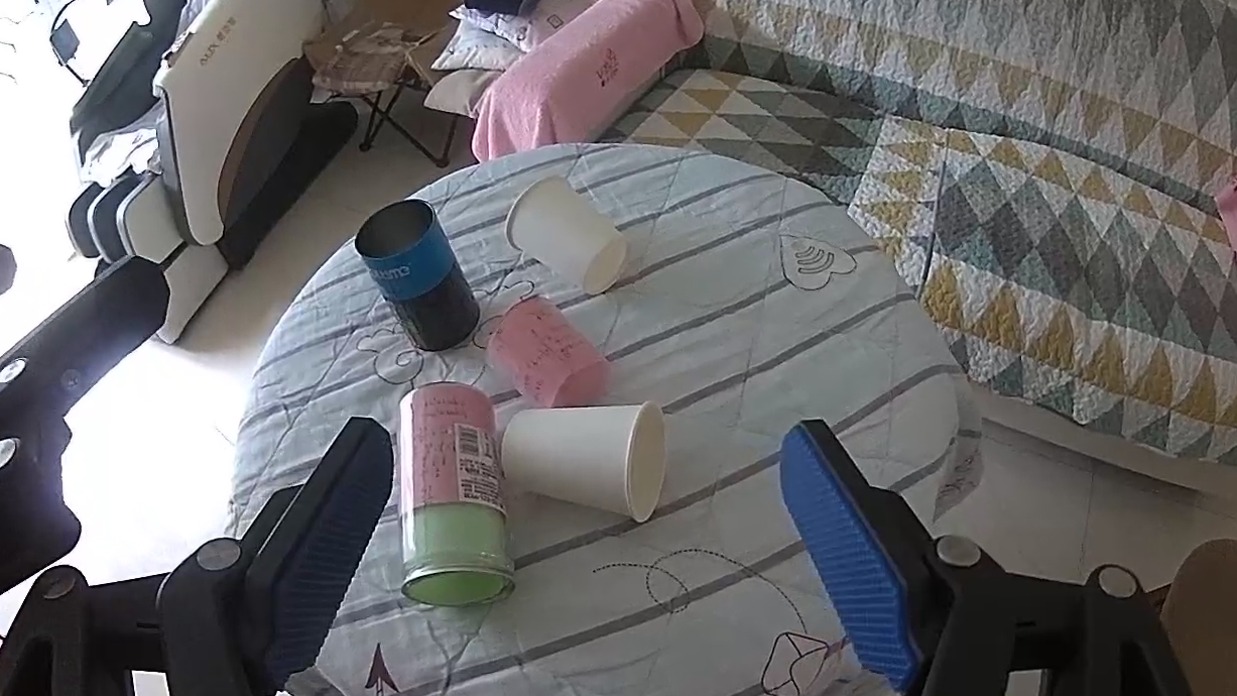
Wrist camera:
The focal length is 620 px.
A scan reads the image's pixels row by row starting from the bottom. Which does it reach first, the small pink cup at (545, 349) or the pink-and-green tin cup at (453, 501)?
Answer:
the pink-and-green tin cup
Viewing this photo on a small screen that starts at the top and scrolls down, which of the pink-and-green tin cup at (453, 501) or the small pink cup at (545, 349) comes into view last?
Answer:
the pink-and-green tin cup
